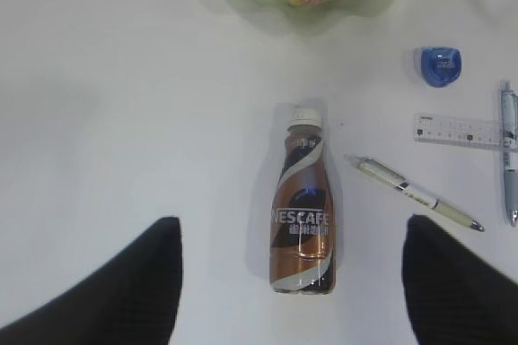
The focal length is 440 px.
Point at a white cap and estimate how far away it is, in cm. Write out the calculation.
Location: (303, 116)
Edge pixels: (292, 117), (320, 117)
Span in the image = 320 - 292 = 28 px
Physical span ≈ 2.7 cm
Distance = focal length * physical span / span in the image = 440 * 2.7 / 28 = 42.4 cm
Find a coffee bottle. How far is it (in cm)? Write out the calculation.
Location: (303, 228)
Edge pixels: (302, 108), (302, 293)
Span in the image = 293 - 108 = 185 px
Physical span ≈ 16.2 cm
Distance = focal length * physical span / span in the image = 440 * 16.2 / 185 = 38.5 cm
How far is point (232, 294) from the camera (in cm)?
41.3
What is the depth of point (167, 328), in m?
0.106
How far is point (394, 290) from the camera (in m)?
0.423
